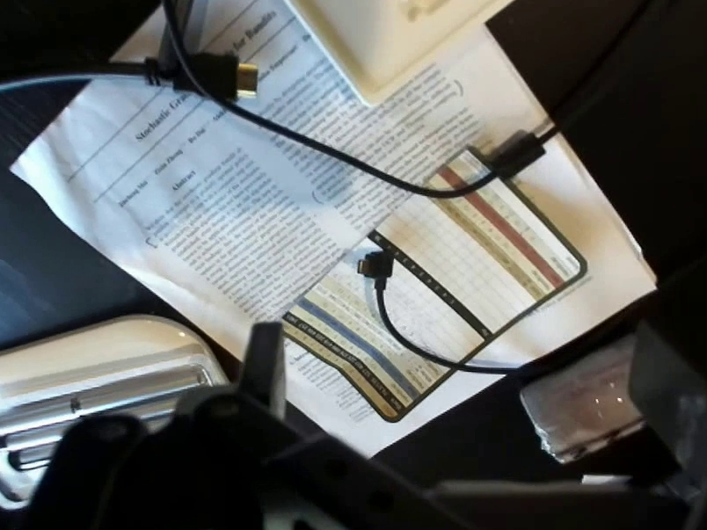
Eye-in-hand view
Taking depth into account, what's the distance between point (658, 182) and the small connector at (375, 265)?
=> 154 millimeters
Quick one: how much further out is the small connector at (375, 265) than point (651, 412)?
=> 199 millimeters
How far is point (329, 5) from me, looking through this camera?
=> 270 millimeters
Which sits in front relative to the camera, point (681, 231) or point (457, 472)?
=> point (681, 231)
please estimate depth for point (658, 182)
=> 342 millimeters
